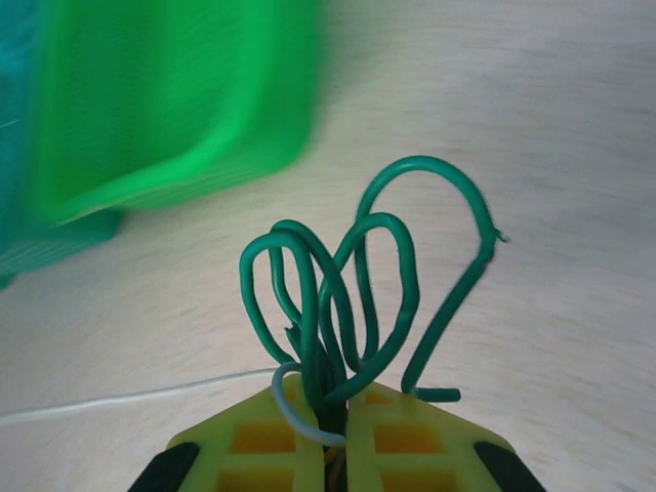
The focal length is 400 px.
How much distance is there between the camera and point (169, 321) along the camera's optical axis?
348 millimetres

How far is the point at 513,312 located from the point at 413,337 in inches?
2.17

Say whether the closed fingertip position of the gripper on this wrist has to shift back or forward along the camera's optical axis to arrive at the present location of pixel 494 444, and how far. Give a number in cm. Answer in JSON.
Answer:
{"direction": "back", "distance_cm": 3.1}

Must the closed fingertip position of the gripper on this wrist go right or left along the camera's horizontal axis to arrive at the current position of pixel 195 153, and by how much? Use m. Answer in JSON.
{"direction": "left", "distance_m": 0.071}

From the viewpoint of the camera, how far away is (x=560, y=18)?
213 millimetres

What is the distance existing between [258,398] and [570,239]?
6.96 inches

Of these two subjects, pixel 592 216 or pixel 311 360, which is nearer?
pixel 311 360

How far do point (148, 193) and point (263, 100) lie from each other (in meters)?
0.091

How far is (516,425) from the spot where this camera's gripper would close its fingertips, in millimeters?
143

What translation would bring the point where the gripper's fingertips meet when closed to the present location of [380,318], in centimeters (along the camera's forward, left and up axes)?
(14.7, -2.9, -0.6)

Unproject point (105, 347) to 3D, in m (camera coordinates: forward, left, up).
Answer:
(0.395, 0.223, -0.097)

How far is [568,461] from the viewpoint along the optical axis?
7.04 inches

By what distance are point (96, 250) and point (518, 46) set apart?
0.433 meters

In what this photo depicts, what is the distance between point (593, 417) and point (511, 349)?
1.70 inches

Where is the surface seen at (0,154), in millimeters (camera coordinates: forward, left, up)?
(312, 258, 75)

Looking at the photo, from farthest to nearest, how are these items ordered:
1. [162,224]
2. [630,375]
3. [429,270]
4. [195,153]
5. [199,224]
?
[162,224] > [199,224] > [429,270] > [195,153] > [630,375]

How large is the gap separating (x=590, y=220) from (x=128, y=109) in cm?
39.9

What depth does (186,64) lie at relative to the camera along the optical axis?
392mm

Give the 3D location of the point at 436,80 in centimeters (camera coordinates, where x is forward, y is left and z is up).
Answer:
(24.7, -6.6, 10.5)

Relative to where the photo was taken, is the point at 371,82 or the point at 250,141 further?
the point at 371,82

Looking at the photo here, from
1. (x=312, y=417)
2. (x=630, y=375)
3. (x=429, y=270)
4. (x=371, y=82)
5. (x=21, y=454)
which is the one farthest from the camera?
(x=21, y=454)

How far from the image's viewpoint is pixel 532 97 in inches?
8.42

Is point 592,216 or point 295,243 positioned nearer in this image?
point 295,243

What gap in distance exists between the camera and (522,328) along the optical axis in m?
0.198

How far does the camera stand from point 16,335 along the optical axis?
1.677 ft

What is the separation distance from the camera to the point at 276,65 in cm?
20.4

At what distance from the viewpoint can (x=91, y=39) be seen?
0.375 meters
